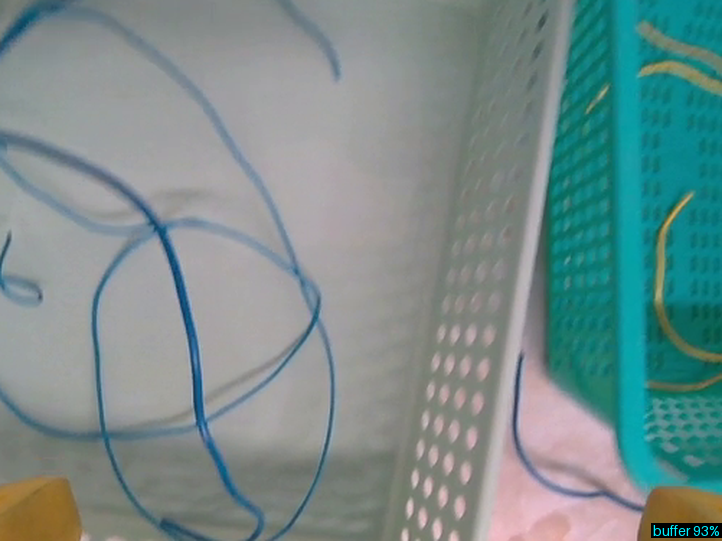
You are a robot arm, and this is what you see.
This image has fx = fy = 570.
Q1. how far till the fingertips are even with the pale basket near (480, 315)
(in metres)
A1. Roughly 0.158 meters.

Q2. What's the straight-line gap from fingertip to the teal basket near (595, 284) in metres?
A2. The gap is 0.203 meters.

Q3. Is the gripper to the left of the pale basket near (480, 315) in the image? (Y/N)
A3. Y

